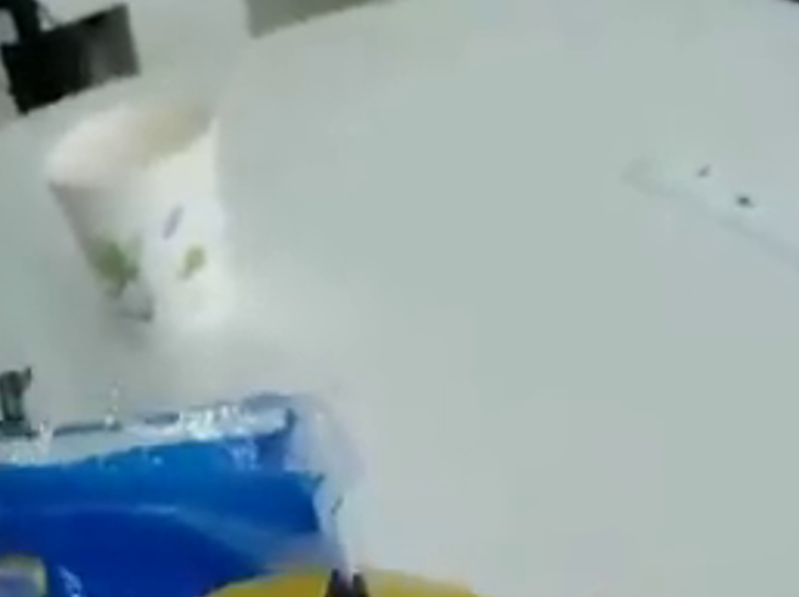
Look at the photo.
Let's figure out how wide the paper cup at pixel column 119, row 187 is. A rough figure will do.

58 mm.

